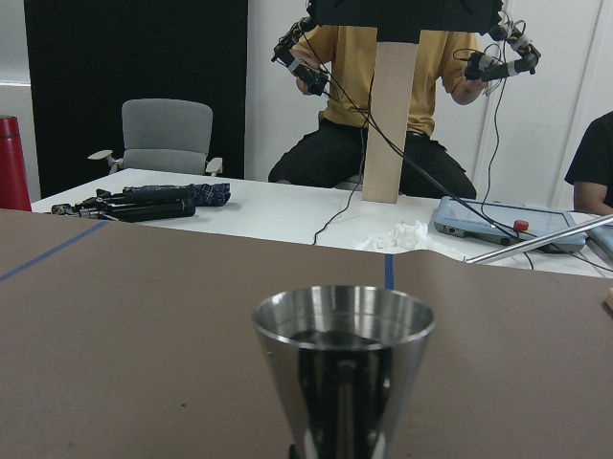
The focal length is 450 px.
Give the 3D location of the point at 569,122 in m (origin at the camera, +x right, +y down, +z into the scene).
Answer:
(1.326, -0.553, 2.245)

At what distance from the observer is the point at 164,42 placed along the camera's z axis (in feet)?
7.182

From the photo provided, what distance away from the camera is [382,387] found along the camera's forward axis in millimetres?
181

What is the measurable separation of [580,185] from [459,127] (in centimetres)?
93.0

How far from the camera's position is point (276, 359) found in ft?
0.617

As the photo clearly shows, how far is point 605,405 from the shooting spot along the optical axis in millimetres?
334

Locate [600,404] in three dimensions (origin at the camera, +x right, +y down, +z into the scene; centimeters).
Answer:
(22.2, 13.1, 33.5)

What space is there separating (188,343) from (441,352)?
8.59 inches

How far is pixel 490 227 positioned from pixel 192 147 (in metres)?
1.667

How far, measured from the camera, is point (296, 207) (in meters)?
1.099

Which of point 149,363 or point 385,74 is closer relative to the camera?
point 149,363

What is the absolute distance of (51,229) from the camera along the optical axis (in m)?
0.600

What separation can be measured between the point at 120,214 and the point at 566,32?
2219 mm

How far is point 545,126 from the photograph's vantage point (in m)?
2.265

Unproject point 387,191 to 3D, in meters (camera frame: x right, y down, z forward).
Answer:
(0.211, -0.106, 1.168)

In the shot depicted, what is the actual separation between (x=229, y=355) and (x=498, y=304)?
11.35 inches

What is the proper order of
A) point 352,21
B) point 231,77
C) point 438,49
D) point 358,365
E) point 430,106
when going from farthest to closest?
point 231,77
point 430,106
point 438,49
point 352,21
point 358,365

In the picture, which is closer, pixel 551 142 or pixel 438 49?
pixel 438 49

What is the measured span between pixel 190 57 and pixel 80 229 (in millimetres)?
1842

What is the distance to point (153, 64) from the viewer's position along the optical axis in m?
2.230

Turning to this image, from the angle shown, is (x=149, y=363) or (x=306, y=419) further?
(x=149, y=363)

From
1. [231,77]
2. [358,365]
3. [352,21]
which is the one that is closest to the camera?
[358,365]

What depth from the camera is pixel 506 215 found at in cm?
103.1
